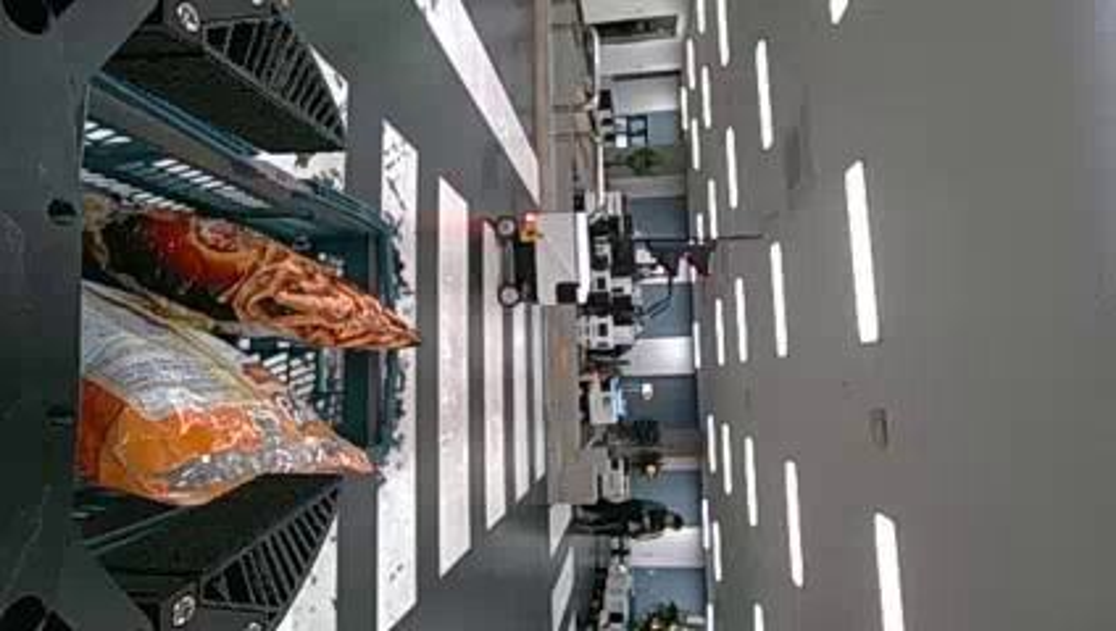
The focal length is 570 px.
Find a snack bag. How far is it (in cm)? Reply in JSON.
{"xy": [227, 282], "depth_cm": 31.7}
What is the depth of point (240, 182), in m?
0.34
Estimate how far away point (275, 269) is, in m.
0.33
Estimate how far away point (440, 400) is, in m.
3.21
